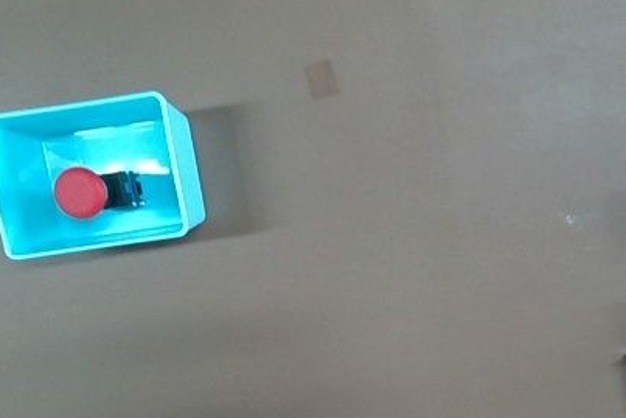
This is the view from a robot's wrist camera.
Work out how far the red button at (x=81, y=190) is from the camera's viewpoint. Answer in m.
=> 0.445 meters
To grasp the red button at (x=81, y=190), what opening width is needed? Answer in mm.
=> 39 millimeters
